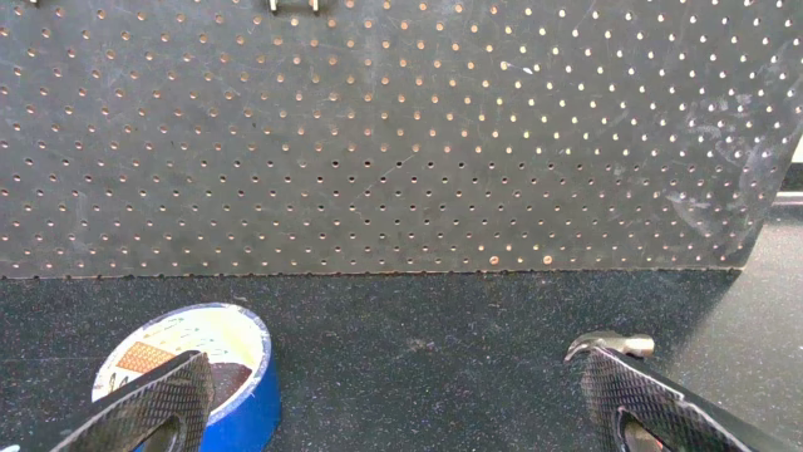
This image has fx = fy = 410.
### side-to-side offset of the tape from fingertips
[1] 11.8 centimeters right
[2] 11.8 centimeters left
[2] 11.8 centimeters left

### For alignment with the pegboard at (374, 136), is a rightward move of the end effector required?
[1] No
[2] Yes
[1] No

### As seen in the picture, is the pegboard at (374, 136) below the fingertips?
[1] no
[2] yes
[1] no

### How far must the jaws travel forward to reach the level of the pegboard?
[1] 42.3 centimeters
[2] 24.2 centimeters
[2] 24.2 centimeters

